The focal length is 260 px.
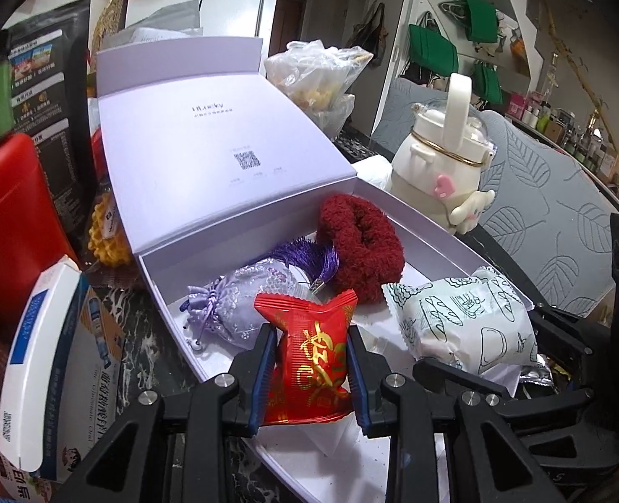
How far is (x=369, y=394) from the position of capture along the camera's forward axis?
7.0 centimetres

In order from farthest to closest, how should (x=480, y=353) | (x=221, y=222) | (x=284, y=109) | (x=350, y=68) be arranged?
(x=350, y=68) > (x=284, y=109) > (x=221, y=222) > (x=480, y=353)

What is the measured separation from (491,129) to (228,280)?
1.805 feet

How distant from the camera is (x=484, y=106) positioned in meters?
1.752

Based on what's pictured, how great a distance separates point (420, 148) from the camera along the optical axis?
0.207 metres

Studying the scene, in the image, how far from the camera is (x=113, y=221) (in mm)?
171

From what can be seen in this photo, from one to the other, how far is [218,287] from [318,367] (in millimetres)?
93

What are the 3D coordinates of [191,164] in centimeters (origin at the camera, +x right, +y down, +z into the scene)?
(-9.2, -6.9, 17.9)

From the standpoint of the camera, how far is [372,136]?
87.3 cm

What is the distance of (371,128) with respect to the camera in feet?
6.267

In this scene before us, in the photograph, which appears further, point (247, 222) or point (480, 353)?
point (247, 222)

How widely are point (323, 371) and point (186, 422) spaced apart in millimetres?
53

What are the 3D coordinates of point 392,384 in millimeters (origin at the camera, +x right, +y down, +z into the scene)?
(27, 43, 72)

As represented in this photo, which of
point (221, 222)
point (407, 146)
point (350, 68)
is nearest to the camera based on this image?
point (221, 222)

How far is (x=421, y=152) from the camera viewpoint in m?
0.201

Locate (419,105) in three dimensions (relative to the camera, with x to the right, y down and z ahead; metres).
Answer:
(0.112, -0.150, 0.214)

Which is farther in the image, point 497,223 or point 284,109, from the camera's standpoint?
point 497,223

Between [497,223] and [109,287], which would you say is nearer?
[109,287]

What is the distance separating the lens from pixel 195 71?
237 mm

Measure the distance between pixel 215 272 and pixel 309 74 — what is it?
0.977 ft

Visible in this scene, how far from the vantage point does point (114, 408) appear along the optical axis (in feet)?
0.342

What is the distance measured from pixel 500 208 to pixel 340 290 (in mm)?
420

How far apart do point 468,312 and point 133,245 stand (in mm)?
198
